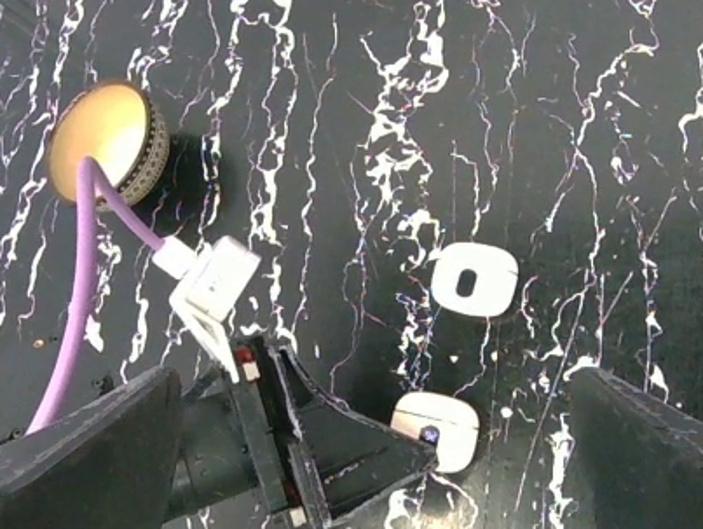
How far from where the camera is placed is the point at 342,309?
0.49m

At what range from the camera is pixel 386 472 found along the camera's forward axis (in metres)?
0.37

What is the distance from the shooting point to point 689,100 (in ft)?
1.39

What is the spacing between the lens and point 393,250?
485 mm

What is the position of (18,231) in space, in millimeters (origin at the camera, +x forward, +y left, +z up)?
(672, 322, 31)

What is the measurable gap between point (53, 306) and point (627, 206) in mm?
489

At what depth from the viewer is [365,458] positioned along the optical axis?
0.37 meters

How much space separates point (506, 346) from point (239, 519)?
0.736ft

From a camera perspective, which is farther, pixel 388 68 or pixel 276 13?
pixel 276 13

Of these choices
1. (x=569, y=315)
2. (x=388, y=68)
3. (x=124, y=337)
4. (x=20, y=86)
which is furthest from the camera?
(x=20, y=86)

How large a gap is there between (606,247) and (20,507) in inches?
15.46

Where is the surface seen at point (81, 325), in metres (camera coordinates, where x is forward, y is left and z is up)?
(0.308, 0.121, -0.027)

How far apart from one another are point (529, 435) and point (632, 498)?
12.29 inches

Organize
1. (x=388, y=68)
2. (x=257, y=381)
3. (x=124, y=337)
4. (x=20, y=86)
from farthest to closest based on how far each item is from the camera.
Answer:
(x=20, y=86), (x=124, y=337), (x=388, y=68), (x=257, y=381)

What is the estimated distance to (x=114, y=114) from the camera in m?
0.58

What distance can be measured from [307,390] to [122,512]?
0.24 metres

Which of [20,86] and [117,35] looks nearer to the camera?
[117,35]

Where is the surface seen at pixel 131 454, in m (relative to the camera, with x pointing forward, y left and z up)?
(0.121, 0.039, -0.034)

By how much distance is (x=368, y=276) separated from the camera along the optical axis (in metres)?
0.49

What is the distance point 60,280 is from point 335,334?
29.1cm

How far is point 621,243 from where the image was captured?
0.42m

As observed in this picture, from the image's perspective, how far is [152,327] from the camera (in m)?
0.56

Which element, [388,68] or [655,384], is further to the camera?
[388,68]
